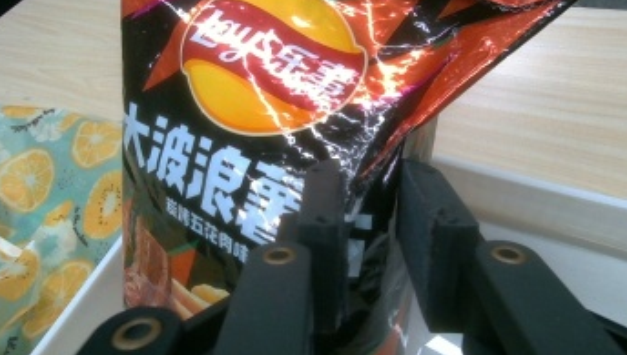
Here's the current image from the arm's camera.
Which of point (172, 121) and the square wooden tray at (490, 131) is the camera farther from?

Square wooden tray not found

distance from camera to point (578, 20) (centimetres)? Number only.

29.3

